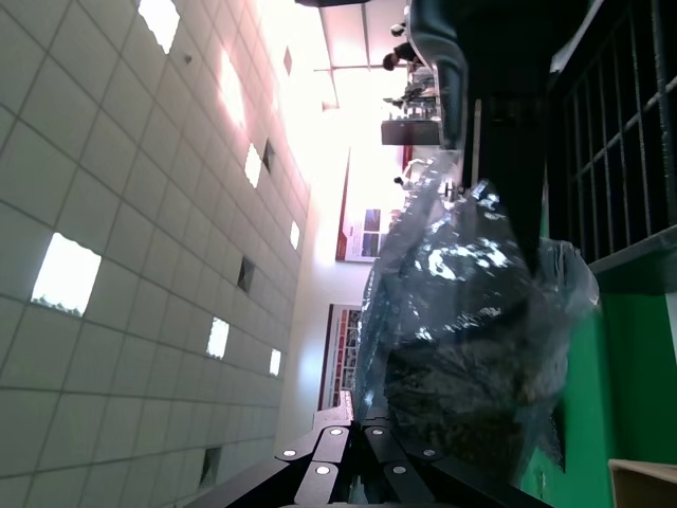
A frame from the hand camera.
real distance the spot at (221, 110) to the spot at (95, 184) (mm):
2544
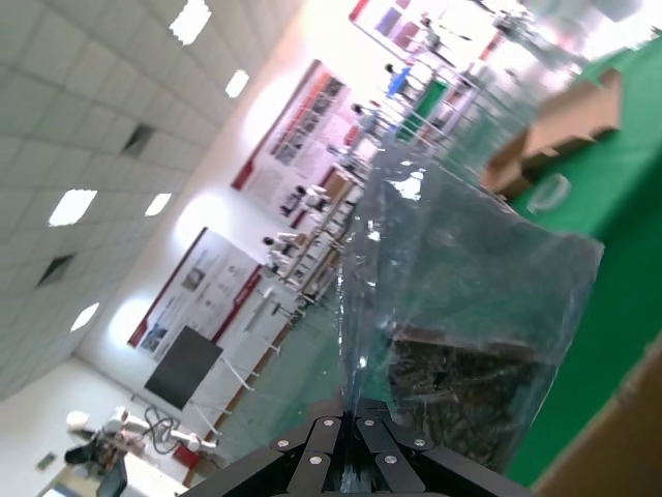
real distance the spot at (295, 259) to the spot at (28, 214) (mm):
4081
